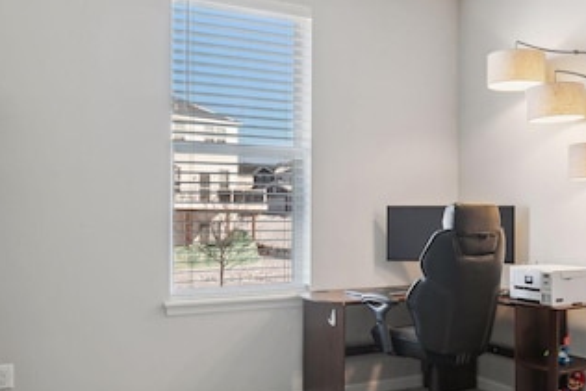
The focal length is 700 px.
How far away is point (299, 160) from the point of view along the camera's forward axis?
13.6 ft

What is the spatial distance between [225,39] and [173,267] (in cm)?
129

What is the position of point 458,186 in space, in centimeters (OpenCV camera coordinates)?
(110, -6, 456)

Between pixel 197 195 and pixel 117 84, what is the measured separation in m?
0.71

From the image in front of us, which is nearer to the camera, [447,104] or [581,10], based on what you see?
[581,10]

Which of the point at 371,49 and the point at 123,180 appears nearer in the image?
the point at 123,180

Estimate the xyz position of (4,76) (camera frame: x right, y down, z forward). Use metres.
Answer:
(-1.34, -0.55, 3.41)

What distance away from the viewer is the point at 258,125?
404 cm

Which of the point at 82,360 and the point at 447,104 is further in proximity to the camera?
the point at 447,104

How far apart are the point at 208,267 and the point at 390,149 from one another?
136cm

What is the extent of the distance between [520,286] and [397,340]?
27.1 inches

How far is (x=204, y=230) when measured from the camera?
3.89 m

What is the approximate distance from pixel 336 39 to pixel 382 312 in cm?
170

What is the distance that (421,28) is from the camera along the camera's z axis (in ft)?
14.8

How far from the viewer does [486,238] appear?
3238 mm

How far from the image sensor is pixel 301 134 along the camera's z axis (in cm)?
415

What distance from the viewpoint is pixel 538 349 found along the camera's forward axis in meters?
3.42

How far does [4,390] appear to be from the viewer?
11.0 feet

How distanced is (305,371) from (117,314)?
112 centimetres

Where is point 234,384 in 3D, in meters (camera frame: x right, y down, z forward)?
(-0.32, 1.05, 3.85)

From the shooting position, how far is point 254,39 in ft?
13.2
